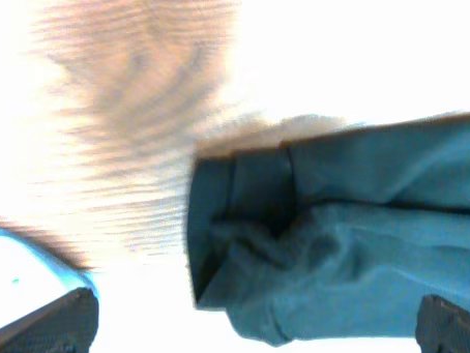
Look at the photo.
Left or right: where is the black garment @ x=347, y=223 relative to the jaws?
Right, that's it.
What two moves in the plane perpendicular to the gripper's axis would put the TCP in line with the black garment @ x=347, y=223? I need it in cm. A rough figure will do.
Shift 5 cm to the right and 3 cm down.
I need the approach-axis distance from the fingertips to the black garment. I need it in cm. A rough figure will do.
9 cm from the fingertips.
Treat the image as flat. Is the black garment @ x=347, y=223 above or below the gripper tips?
The black garment @ x=347, y=223 appears above the gripper tips in the image.
